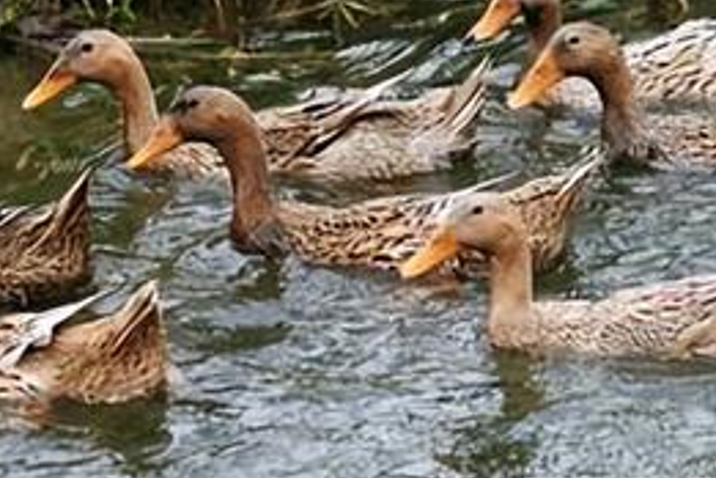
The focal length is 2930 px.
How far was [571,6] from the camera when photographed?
11800 mm

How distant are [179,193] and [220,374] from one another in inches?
77.2

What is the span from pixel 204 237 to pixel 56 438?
1884 millimetres

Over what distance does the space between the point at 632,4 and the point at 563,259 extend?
2.86m

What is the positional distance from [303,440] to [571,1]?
4.52 metres

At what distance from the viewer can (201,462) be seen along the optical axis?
7645mm

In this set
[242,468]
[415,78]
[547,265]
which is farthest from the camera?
[415,78]

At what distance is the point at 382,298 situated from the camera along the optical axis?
9.00 metres

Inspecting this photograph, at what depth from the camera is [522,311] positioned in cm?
843

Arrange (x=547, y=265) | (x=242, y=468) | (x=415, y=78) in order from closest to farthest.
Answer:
1. (x=242, y=468)
2. (x=547, y=265)
3. (x=415, y=78)

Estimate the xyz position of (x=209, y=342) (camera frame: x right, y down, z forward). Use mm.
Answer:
(-436, 303, 8615)

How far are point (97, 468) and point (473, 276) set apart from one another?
183cm

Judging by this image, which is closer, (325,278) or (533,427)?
(533,427)

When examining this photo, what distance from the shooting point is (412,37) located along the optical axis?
11562 mm

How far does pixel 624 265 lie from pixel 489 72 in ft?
6.58

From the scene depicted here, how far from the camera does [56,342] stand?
8.12m

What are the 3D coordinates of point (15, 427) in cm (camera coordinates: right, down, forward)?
(-94, 51, 802)

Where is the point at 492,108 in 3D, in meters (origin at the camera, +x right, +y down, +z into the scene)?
(0.50, -0.48, 10.81)

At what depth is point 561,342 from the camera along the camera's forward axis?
8314 mm

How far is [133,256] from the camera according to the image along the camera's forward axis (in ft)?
31.2

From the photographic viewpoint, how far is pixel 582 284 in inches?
356

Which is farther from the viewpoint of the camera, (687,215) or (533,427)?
(687,215)

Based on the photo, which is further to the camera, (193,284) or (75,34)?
(75,34)
